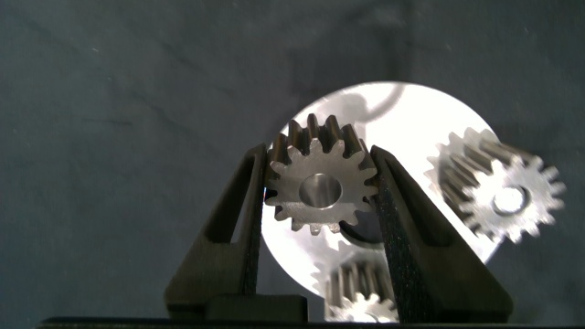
| foreground pick, the disc located at (430,119) vs the surface at (111,276) | disc located at (430,119) |
| the disc located at (430,119) / the surface at (34,99) distance (millimeters) | 218 |
| camera range to the surface at (300,39) (millimeters) | 145 |
| camera-nearest of the surface at (515,76) and the surface at (569,262) | surface at (515,76) |
